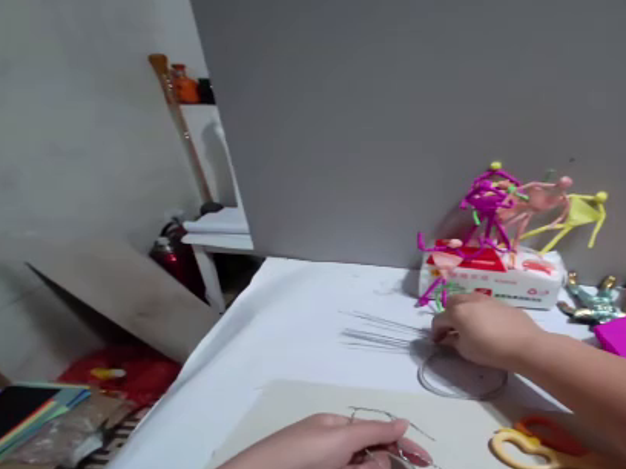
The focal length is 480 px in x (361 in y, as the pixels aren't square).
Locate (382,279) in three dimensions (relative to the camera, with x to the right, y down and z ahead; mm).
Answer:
(96, 81, 640)

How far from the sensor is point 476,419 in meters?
0.346

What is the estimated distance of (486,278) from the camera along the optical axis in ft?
1.720

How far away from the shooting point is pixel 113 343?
5.323ft

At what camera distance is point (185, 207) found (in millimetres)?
2161

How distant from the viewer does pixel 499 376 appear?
415 millimetres

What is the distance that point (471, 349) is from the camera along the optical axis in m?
0.383

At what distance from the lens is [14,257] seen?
4.706ft

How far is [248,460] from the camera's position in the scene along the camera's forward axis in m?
0.258

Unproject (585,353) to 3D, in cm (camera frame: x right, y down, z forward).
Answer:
(19.7, 11.2, 30.5)

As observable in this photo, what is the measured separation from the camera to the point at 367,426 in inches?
11.29

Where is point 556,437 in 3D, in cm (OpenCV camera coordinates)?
(17.9, 19.9, 30.2)
